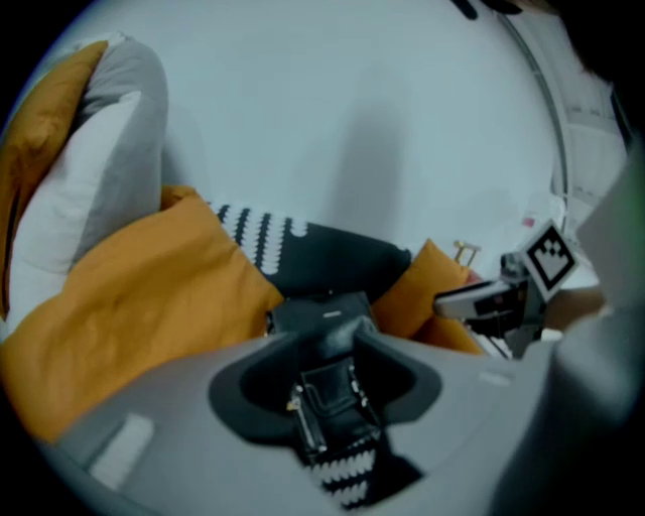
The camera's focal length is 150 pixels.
How much deeper does the point at (227, 220) sit in the image than the backpack at (320, 320)? Round it. -> by 4 inches
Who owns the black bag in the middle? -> The photo can't tell.
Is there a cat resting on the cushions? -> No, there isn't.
Estimate the true distance between the point at (266, 161) and the backpack at (320, 320). Round it. -> Roughly 17 inches.
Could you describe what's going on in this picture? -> A wide, rounded view shows a black bag among orange, white and grey cushions, with a black-and-white patterned one behind it. A pale, plain surface fills the background. At the right there's a device carrying a black-and-white square marker, and grey gripper parts fill the bottom of the view.
